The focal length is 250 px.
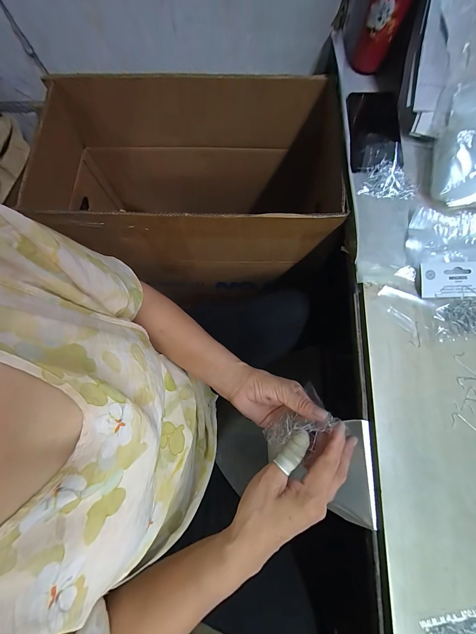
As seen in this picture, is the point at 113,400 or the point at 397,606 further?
the point at 397,606

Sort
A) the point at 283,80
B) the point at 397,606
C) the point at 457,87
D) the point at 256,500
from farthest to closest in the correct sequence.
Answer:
the point at 283,80
the point at 457,87
the point at 397,606
the point at 256,500

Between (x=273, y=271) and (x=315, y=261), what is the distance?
0.317ft

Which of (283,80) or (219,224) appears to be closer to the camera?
(219,224)

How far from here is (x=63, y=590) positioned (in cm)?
17.4

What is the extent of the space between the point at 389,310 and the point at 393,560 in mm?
291

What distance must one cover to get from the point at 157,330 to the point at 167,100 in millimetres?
521

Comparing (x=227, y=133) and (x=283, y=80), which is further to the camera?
(x=227, y=133)

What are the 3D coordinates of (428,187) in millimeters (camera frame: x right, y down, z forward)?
(307, -210, 411)

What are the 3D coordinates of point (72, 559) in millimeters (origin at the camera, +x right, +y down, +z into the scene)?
(-116, 170, 178)

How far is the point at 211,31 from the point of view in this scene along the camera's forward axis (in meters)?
0.499

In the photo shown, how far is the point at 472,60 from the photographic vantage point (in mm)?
399

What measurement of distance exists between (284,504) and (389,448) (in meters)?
0.166

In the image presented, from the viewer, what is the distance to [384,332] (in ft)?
1.157

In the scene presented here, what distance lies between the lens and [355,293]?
0.379 meters

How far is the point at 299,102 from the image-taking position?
55.0 centimetres

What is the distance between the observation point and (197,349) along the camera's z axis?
354 millimetres

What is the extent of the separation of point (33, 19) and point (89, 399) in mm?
711

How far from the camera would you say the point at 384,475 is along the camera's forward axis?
30.4 cm

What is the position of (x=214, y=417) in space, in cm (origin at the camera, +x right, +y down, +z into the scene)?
(-4.1, 17.2, 43.7)

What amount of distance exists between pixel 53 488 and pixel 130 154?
2.632 ft

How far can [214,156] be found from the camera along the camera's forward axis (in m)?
0.695

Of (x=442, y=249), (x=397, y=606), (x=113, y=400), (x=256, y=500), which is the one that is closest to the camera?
(x=113, y=400)
